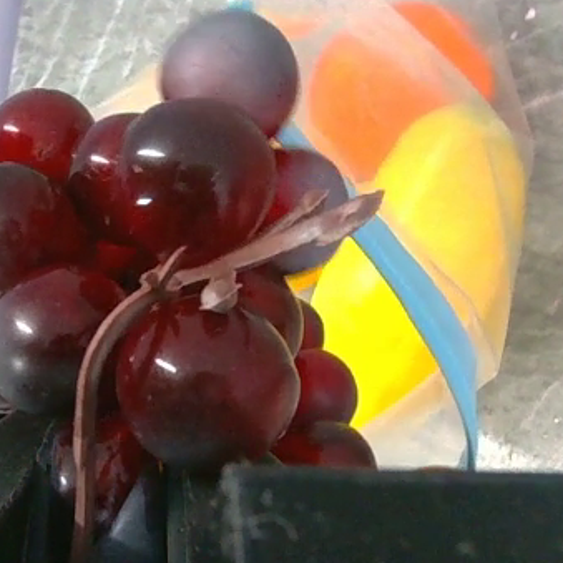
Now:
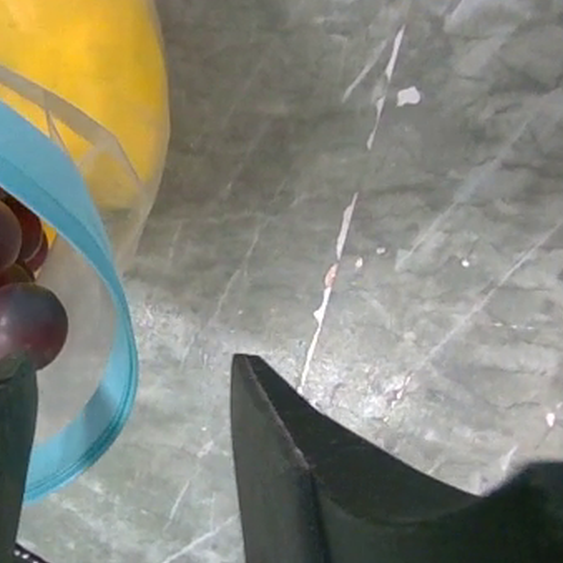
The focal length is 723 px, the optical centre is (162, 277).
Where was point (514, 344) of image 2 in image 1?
out of view
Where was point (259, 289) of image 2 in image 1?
out of view
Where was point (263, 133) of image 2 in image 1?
out of view
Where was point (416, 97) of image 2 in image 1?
out of view
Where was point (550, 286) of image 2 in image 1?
out of view
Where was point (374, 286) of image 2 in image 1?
out of view
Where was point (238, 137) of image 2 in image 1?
out of view
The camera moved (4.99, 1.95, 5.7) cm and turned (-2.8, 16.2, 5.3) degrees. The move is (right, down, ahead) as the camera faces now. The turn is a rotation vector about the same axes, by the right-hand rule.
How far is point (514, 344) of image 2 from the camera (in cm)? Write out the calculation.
Same point in image 1: out of view, so can't triangulate
Depth ≈ 24.2 cm
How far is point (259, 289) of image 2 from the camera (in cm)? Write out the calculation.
Same point in image 1: out of view, so can't triangulate
Depth ≈ 28.5 cm
